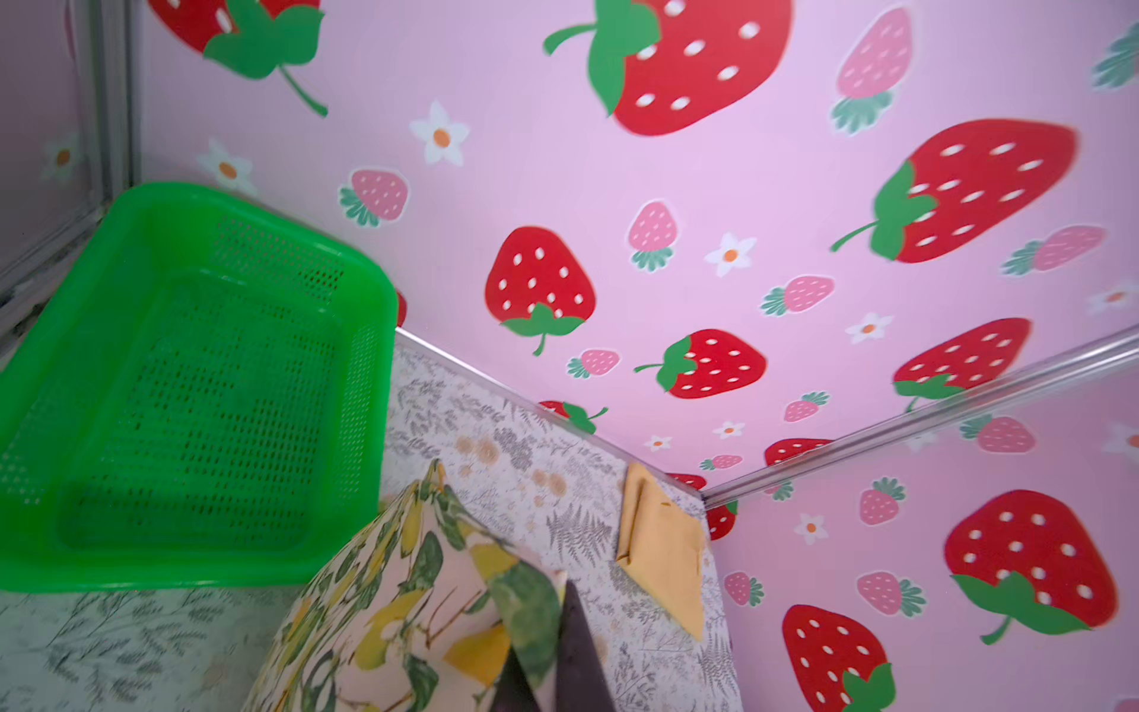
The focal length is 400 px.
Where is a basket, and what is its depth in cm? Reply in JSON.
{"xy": [196, 381], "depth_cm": 42.6}
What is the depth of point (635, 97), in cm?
38.4
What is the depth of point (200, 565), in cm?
30.0
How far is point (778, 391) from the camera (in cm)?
72.8
